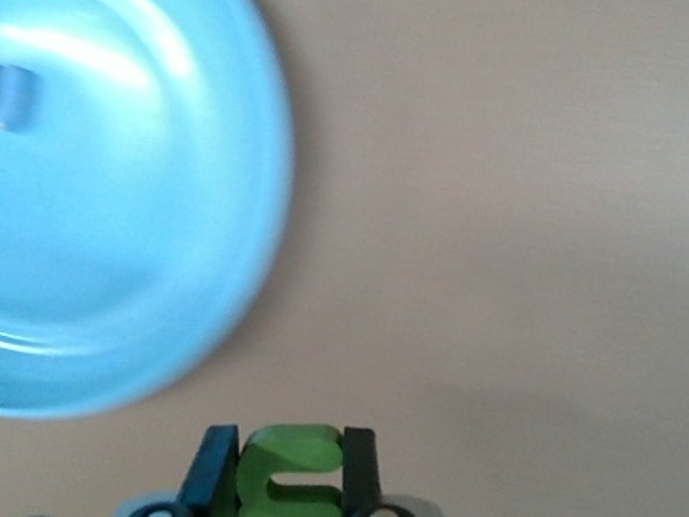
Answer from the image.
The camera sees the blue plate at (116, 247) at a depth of 258 mm.
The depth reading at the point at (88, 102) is 249 mm.
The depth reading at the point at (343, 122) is 251 mm.
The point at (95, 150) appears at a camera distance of 252 mm.
